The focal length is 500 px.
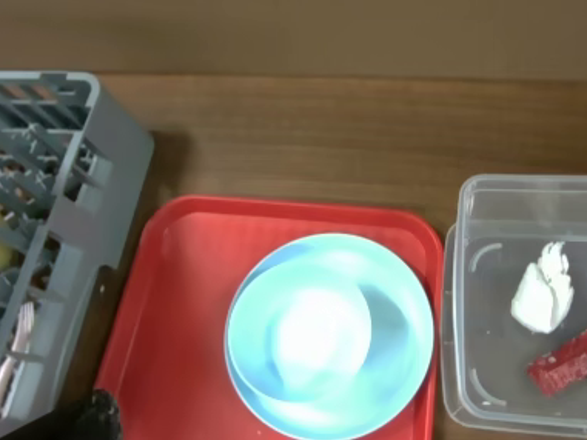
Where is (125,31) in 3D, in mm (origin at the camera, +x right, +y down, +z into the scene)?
(-183, -209, 585)

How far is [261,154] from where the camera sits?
55.9 cm

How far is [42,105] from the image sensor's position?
0.56m

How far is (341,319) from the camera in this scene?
18.00 inches

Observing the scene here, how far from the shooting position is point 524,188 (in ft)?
1.21

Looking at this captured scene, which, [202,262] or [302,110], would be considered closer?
[202,262]

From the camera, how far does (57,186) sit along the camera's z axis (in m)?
0.46

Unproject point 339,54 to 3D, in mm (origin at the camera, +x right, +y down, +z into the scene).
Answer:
(52, -182, 551)

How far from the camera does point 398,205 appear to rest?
1.629 ft

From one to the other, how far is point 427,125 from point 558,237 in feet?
0.59

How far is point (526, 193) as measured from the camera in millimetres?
372

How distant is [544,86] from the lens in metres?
0.52

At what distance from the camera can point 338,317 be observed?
45.9cm

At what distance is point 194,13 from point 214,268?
26.6 cm

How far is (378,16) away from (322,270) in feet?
0.84

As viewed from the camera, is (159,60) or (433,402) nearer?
(433,402)

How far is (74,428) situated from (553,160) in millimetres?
506

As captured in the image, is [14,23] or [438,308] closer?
[438,308]

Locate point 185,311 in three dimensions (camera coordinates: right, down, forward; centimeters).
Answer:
(-10.2, 8.9, 49.7)

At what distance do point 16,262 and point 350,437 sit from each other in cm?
35.4

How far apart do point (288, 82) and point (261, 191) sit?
5.73 inches

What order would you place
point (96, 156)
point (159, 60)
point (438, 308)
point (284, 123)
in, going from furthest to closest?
point (159, 60)
point (284, 123)
point (96, 156)
point (438, 308)

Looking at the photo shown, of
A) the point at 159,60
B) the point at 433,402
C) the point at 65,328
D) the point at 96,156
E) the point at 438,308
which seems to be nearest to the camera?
the point at 433,402
